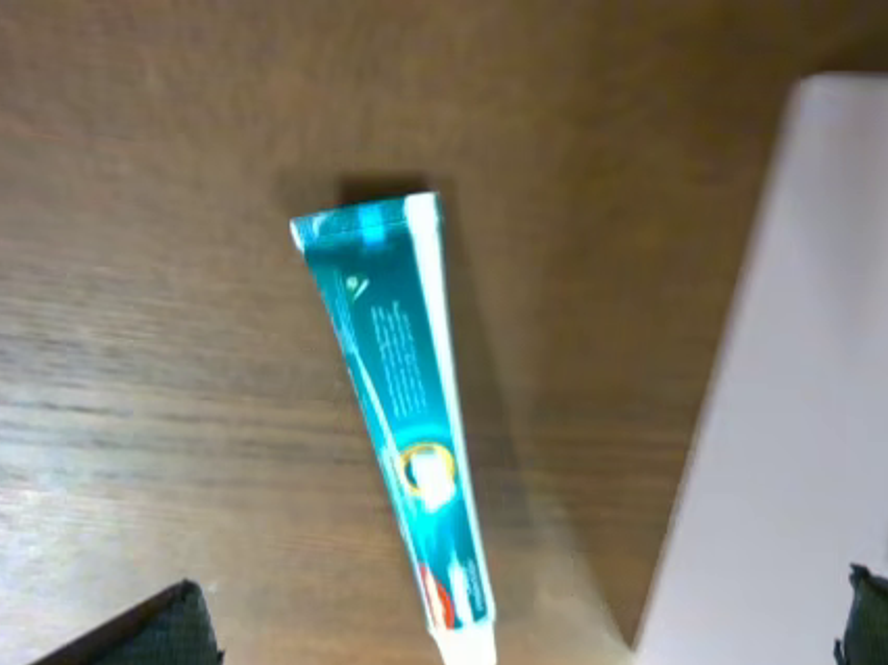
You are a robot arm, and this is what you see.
Operator: For a straight-on approach to the teal toothpaste tube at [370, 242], what lateral and vertical repositioning does the gripper need first? Reply in plain English.
Robot: The lateral and vertical move bringing the gripper in line with the teal toothpaste tube is 39 mm left and 29 mm up.
Operator: Moving forward 200 mm along where it's aimed, does the hand stay short of the teal toothpaste tube? Answer yes or no.
Robot: No
